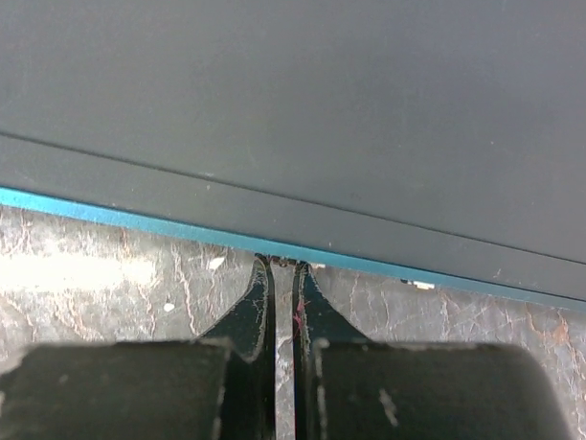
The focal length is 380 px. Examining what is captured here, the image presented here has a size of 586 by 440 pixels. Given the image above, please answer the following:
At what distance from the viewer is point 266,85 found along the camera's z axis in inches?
5.09

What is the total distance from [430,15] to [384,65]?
2.8cm

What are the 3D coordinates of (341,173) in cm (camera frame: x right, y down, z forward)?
(1.8, -1.7, 13.6)

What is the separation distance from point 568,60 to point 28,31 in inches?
7.78

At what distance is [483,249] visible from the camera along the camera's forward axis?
0.148 meters

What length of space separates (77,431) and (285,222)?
104mm

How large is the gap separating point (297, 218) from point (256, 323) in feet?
0.166

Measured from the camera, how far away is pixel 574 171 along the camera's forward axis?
155 mm

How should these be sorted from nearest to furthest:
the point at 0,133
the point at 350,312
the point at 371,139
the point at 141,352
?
the point at 141,352 < the point at 0,133 < the point at 371,139 < the point at 350,312

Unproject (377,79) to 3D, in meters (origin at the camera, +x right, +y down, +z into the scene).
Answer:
(0.031, -0.052, 0.139)

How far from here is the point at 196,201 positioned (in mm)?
124

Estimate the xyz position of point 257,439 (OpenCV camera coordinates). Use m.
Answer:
(-0.006, 0.038, 0.065)

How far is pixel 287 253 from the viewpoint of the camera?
13.2 centimetres

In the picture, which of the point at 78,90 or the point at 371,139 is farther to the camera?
the point at 371,139

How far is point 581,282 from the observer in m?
0.157

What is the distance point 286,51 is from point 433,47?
0.058 meters

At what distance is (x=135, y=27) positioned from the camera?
0.118m

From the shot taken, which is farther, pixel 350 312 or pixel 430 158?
pixel 350 312

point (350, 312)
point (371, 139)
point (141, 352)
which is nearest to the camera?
point (141, 352)

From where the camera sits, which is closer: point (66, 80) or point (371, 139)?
point (66, 80)

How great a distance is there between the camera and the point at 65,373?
3.3 cm

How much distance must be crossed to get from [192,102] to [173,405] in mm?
110

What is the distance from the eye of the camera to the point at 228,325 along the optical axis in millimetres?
89
